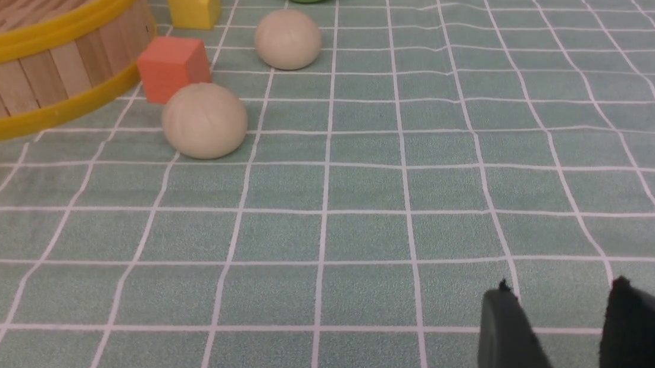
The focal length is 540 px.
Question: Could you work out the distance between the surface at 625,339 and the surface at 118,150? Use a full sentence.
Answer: The real-world distance between the surface at 625,339 and the surface at 118,150 is approximately 328 mm.

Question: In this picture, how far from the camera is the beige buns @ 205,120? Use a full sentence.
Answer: Along the camera's viewing axis, the beige buns @ 205,120 is 328 mm out.

